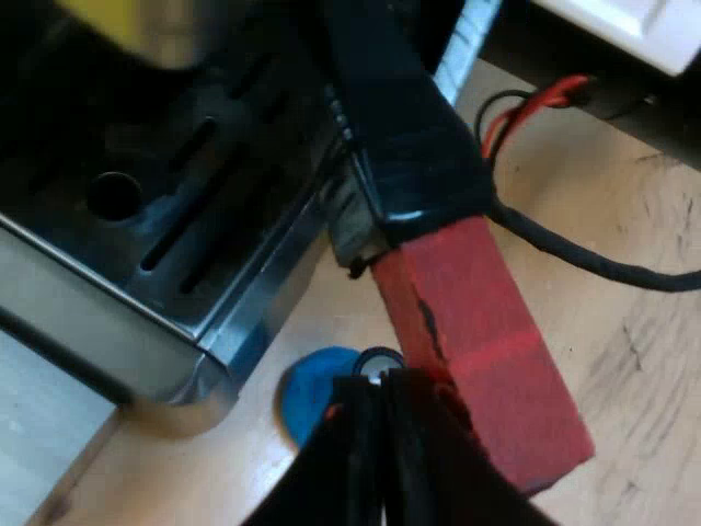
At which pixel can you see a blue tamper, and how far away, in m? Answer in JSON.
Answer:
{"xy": [312, 389], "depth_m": 0.278}

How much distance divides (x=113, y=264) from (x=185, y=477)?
0.312ft

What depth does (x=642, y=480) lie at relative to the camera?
0.335 m

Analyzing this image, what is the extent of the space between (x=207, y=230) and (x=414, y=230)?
0.148 metres

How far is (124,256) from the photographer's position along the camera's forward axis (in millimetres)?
234

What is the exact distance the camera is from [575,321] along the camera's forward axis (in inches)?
13.90

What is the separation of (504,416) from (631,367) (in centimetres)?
26.5

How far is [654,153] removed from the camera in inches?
16.09

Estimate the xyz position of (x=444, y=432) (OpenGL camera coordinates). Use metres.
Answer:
(0.012, -0.021, -0.094)

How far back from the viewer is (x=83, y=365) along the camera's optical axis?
0.226 metres

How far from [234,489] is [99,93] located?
0.541 feet

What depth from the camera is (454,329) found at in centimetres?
12.1

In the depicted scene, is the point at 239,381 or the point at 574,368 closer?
the point at 239,381

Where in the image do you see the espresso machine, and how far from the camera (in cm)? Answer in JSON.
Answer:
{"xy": [164, 219], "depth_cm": 24.3}

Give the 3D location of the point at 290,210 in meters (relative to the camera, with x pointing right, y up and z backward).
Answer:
(-0.027, 0.027, -0.261)

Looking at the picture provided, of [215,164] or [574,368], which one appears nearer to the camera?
[215,164]

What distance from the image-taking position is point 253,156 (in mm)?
263

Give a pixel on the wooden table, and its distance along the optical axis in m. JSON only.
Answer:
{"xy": [605, 331], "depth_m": 0.356}

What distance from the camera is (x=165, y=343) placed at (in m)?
0.231
